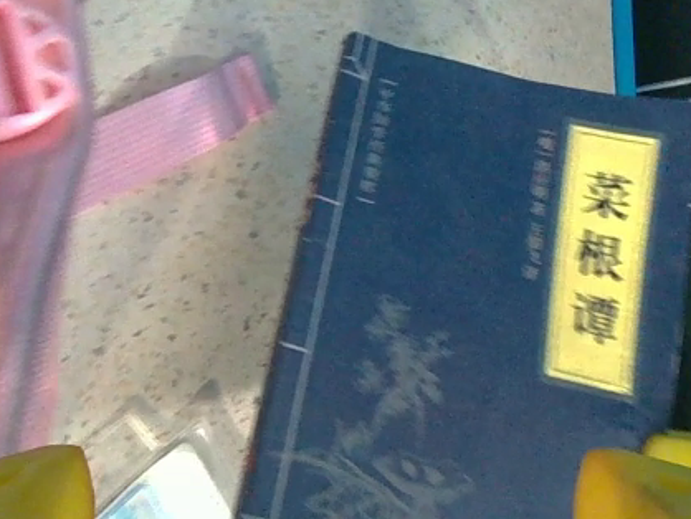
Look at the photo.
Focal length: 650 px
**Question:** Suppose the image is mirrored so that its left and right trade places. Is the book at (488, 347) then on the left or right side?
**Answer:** left

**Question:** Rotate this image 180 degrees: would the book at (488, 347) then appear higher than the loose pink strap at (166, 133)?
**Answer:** yes

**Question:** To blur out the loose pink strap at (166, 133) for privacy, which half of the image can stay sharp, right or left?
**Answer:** right

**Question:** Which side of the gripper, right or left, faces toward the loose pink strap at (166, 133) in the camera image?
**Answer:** left

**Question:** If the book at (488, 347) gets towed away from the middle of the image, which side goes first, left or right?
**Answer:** right

